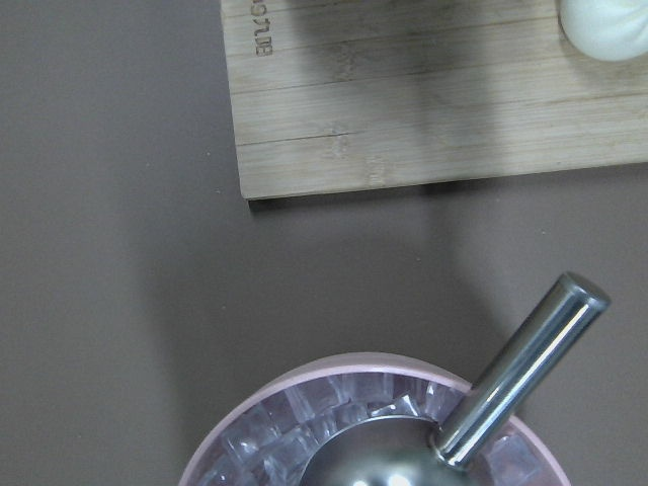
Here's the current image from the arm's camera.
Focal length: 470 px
(1) Work out which of the point at (53, 240) and the point at (379, 126) is closer to the camera.
Solution: point at (379, 126)
(2) Okay, the point at (507, 232) versus the point at (392, 359): which one's closer to the camera?
Solution: point at (392, 359)
(3) What's the depth of the point at (417, 245) in this frame? Answer in metres. A rough figure will do. Leave out the unit.
Solution: 0.30
(4) what is distance of the point at (46, 47) to the camera
Answer in metres. A rough figure will do. Leave out the unit.
Solution: 0.31
(5) So how far away from us is the point at (397, 296) in this picture? Answer in metres. A rough figure will do. Leave out the unit.
Solution: 0.30
(6) Not the pixel distance, the real one: how far is the point at (53, 240) from the point at (46, 47)? Answer in metres. A rough figure will do. Leave out the unit.
Solution: 0.13
